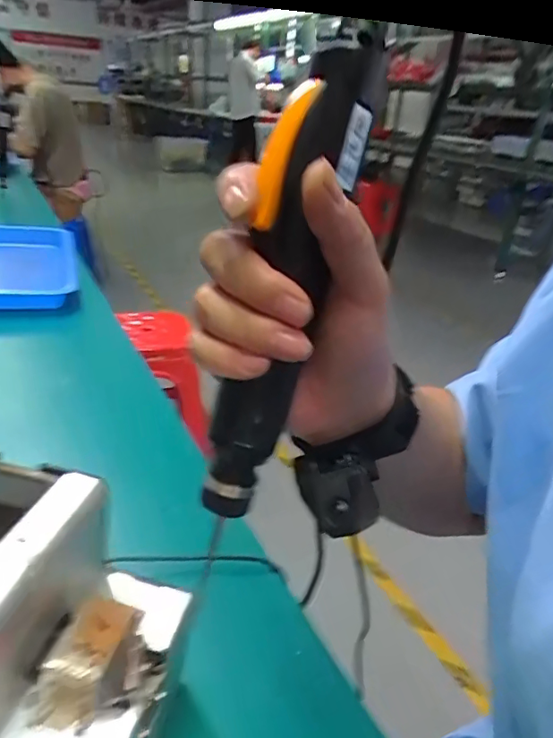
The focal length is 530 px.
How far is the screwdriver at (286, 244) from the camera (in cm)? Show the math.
Edge pixels: (351, 18), (208, 510)
Actual span across the line of sight ≈ 20.9 cm
Apparent span = √((351 - 208)² + (510 - 18)²) = 512 px
Depth = focal length × actual span / apparent span = 530 × 20.9 / 512 = 21.6 cm
